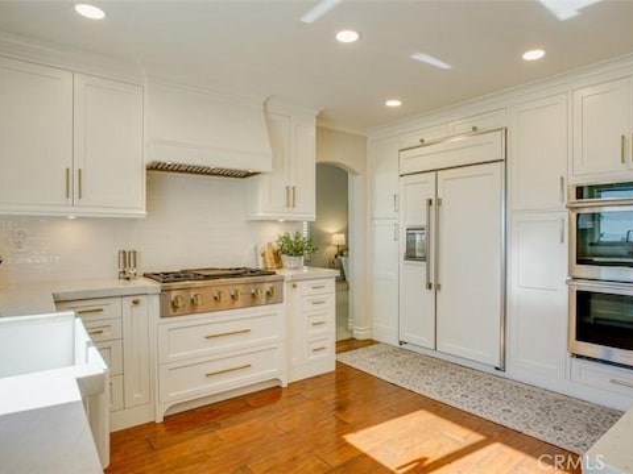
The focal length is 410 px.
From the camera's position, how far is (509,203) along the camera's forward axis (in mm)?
3413

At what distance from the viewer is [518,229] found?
334 cm

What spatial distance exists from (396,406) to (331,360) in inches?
37.0

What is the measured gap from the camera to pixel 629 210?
259 cm

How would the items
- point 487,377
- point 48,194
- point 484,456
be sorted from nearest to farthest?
point 484,456
point 48,194
point 487,377

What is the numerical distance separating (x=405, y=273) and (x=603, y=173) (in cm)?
212

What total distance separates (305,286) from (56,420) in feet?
9.44

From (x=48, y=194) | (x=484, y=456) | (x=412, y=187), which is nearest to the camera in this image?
(x=484, y=456)

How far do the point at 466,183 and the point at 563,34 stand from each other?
1560 millimetres

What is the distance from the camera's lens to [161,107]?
10.6 ft

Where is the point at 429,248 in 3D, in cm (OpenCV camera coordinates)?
(115, 11, 409)

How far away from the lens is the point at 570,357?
2974 mm

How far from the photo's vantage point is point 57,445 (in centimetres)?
75

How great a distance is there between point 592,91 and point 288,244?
2.77m

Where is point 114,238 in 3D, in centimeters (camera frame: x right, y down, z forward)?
(-156, 2, 337)

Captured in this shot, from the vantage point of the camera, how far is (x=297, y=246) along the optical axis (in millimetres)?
3863

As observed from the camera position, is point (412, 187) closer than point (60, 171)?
No

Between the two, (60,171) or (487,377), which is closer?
(60,171)

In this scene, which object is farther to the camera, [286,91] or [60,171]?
[286,91]

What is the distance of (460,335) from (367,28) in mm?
2801

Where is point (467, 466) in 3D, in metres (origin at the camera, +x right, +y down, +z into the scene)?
(0.84, 1.28, 2.21)

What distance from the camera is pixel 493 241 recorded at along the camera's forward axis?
3538 millimetres

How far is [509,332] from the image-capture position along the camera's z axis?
3.41m
